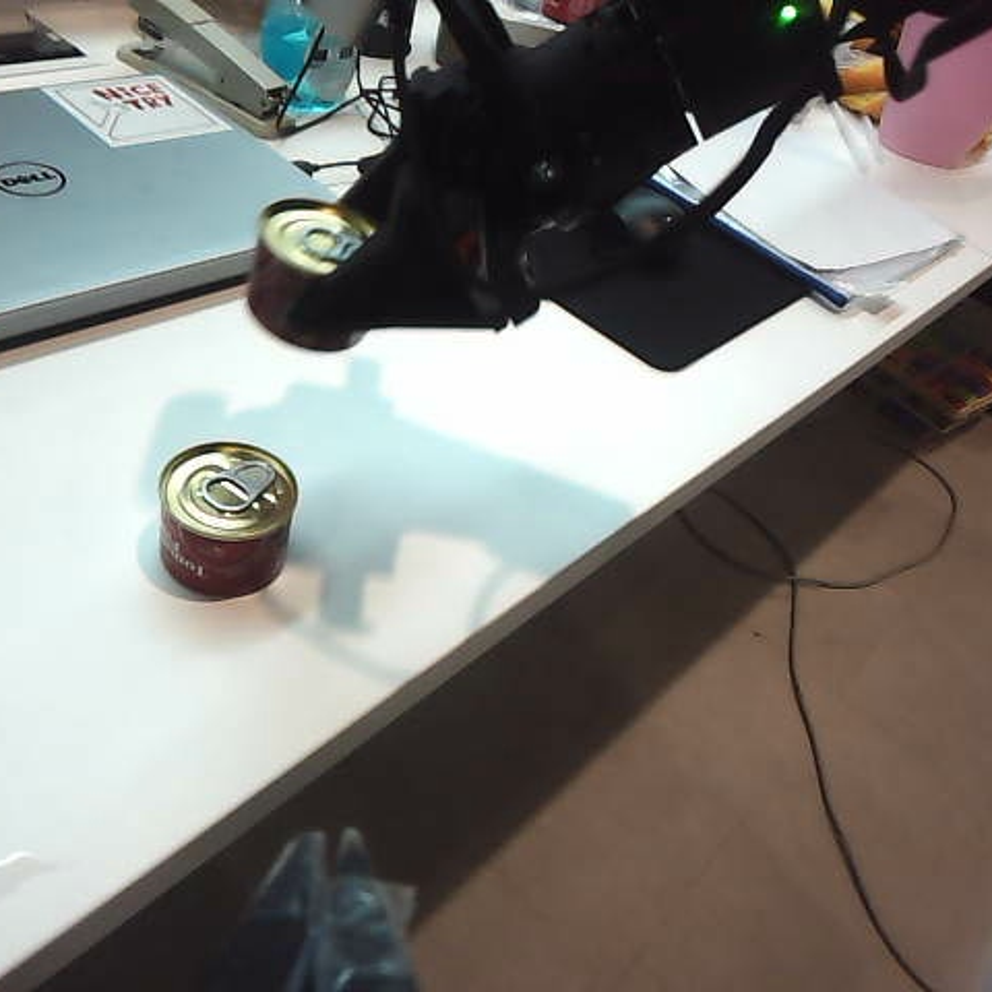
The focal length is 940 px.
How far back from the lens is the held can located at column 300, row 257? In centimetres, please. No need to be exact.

35 centimetres.

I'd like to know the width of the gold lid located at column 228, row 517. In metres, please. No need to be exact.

0.05 metres or so.

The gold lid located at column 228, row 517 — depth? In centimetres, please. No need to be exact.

36 centimetres, roughly.

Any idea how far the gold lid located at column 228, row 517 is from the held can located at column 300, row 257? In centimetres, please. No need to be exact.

Straight line: 10 centimetres.

